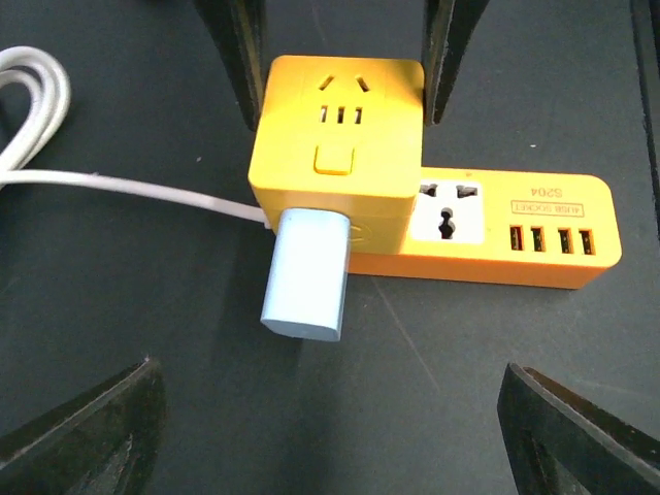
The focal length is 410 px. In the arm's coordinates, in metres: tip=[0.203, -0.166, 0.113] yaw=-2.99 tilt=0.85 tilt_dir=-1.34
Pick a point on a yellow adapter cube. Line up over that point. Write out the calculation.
Yellow adapter cube: at (337, 144)
Spot straight below the gripper: (354, 405)
Error right in the image ≈ -0.001 m
Error up in the image ≈ 0.081 m
Image right, in the arm's axes = (cos(yaw), sin(yaw)) = (cos(-2.99), sin(-2.99)) = (-0.989, -0.151)
Image up, in the arm's axes = (-sin(yaw), cos(yaw)) = (0.151, -0.989)
Move = error right × image right + error up × image up = -0.001 × (-0.989, -0.151) + 0.081 × (0.151, -0.989) = (0.013, -0.080) m
New position = tip + move = (0.203, -0.166) + (0.013, -0.080) = (0.216, -0.246) m
Distance to move = √(0.013² + (-0.080)²) = 0.081 m
Already lined up (within 0.02 m)? 0.081 ≥ 0.02, so no
